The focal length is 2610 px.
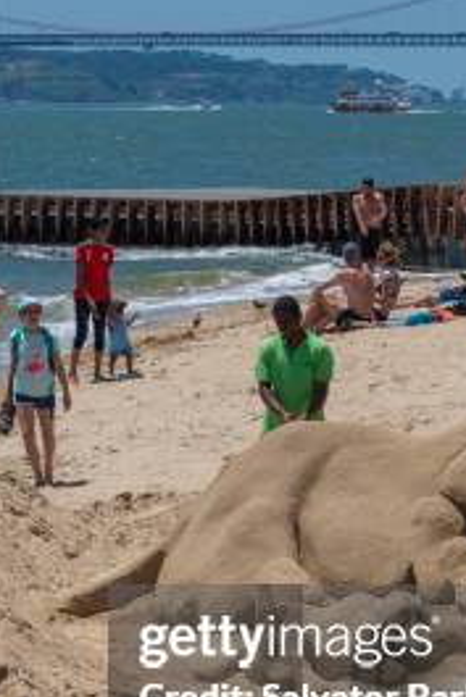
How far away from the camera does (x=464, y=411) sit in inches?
685

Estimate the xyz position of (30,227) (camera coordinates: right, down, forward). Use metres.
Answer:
(-3.76, -2.24, 48.42)

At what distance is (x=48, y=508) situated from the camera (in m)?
13.4

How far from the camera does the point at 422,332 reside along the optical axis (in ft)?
73.0

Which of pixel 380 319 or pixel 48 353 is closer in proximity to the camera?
pixel 48 353

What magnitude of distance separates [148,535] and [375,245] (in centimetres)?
1528

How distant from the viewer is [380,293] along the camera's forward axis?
78.5 feet

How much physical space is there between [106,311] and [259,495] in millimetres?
10473

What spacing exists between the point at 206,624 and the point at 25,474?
502 centimetres

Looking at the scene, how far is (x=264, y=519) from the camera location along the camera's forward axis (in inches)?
429

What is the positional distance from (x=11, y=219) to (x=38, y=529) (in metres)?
36.1

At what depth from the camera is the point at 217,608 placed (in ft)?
34.9

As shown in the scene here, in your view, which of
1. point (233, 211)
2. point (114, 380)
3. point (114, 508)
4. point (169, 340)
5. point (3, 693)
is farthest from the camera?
point (233, 211)

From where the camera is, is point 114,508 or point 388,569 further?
point 114,508

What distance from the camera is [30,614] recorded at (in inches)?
449

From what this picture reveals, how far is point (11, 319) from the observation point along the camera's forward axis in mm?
31260

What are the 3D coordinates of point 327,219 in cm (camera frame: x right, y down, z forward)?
(164, -224, 4536)

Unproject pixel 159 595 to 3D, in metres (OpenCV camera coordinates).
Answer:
(-0.31, 1.05, 11.02)

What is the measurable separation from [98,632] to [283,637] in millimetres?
1126

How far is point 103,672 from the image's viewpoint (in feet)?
34.9

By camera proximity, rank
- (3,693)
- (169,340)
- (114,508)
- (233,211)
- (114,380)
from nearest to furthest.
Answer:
(3,693) < (114,508) < (114,380) < (169,340) < (233,211)

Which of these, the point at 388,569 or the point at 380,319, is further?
the point at 380,319

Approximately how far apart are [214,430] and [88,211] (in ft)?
100
